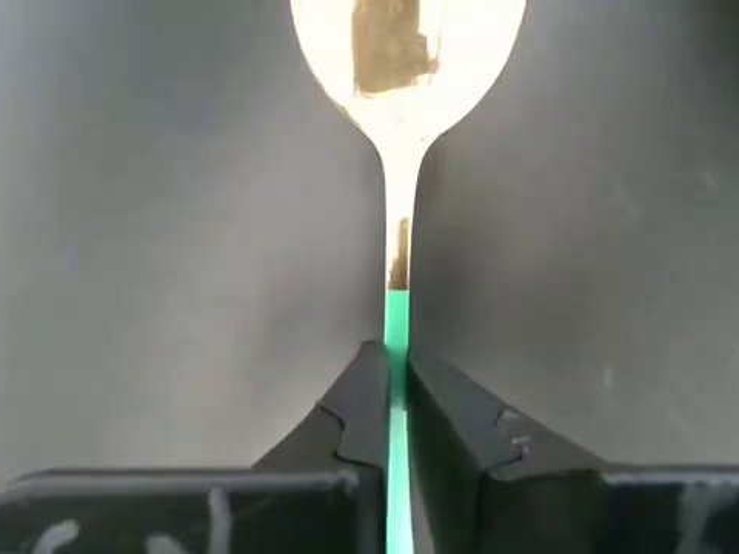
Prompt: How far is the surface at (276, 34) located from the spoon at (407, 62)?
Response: Close to 108 millimeters.

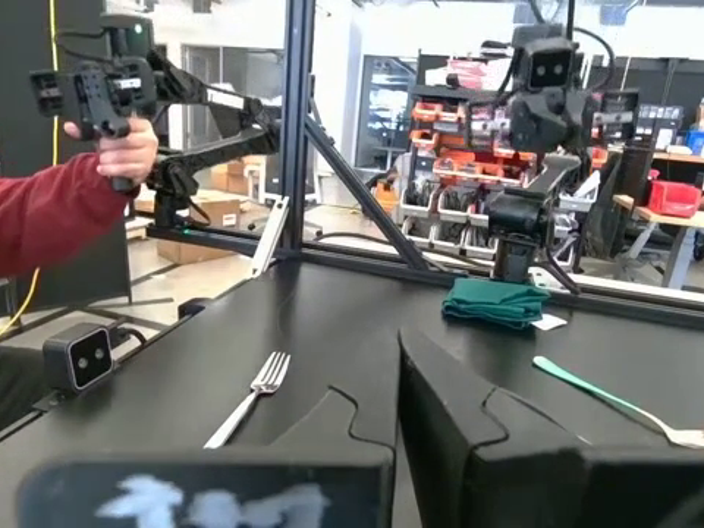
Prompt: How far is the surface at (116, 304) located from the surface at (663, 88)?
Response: Close to 4184 millimeters.

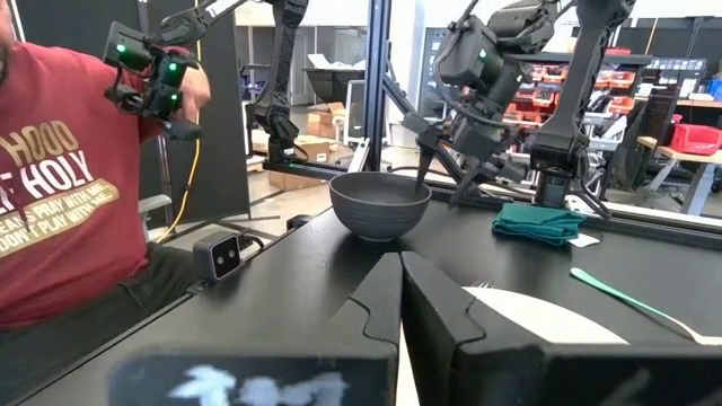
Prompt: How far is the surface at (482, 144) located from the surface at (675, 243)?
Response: Close to 397 millimeters.

